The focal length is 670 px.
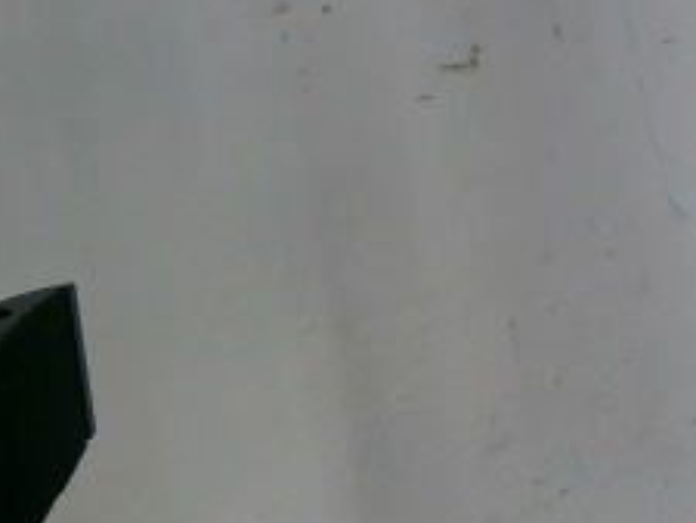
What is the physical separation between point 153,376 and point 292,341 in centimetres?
5.0

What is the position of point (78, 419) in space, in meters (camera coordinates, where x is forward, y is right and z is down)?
(0.096, -0.039, 0.023)

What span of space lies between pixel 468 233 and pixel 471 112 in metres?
0.042

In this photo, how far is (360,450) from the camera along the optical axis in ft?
0.790

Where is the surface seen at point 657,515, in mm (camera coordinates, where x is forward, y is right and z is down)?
(250, 114, 94)

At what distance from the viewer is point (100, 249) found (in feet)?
0.753

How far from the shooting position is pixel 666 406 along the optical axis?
9.73 inches

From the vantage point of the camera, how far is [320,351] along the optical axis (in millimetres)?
237

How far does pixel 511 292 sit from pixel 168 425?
0.427 feet

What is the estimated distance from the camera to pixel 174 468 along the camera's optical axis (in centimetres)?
23.7

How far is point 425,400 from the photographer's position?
0.790 ft

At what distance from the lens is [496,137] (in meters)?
0.235

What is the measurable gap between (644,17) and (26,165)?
0.718 ft

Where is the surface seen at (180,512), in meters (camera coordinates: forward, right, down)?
(0.238, -0.060, 0.090)

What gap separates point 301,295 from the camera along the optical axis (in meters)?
0.235

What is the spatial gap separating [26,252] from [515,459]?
18.8 centimetres

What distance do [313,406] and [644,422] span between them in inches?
4.76

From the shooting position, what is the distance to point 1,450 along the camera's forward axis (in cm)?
7.5
